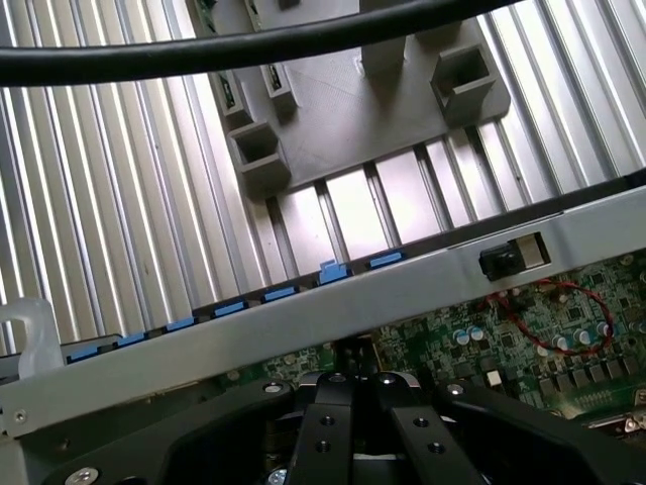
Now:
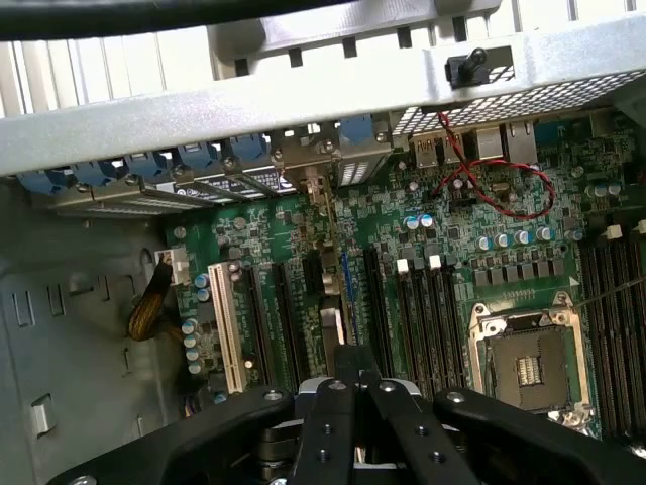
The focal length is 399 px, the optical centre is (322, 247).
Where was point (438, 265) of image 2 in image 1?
[498, 381]
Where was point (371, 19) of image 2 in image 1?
[387, 143]
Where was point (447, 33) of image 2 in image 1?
[462, 142]
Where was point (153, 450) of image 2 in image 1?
on the gripper
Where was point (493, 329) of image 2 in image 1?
hidden
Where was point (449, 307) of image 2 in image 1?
hidden
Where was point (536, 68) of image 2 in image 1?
[571, 247]
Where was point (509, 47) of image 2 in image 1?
[538, 233]
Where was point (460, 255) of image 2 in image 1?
[519, 362]
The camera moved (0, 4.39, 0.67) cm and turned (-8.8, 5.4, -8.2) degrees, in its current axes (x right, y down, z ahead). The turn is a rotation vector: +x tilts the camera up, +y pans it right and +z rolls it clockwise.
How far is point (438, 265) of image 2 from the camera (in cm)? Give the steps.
In image 1: (498, 381)
Lens distortion: small
With the camera's turn undone = (498, 381) rotated by (8.8, -5.4, 8.2) degrees = (434, 332)
Shift in y = 332 − 265 = 67 px
Pixels from centre = 332 − 247 = 85 px
Depth = (focal length × move down − pixels from centre × move ahead) / shift = (399 × 4.39 − 85 × 0.67) / 67 = (1751.61 − 56.95) / 67 = 1694.66 / 67 = 25.3 cm
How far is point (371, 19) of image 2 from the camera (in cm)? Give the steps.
In image 1: (387, 143)
Lens distortion: small
With the camera's turn undone = (387, 143) rotated by (8.8, -5.4, 8.2) degrees = (370, 85)
Shift in y = 85 − 19 = 66 px
Pixels from centre = 85 − 247 = -162 px
Depth = (focal length × move down − pixels from centre × move ahead) / shift = (399 × 4.39 − (-162) × 0.67) / 66 = (1751.61 − (-108.54)) / 66 = 1860.15 / 66 = 28.2 cm
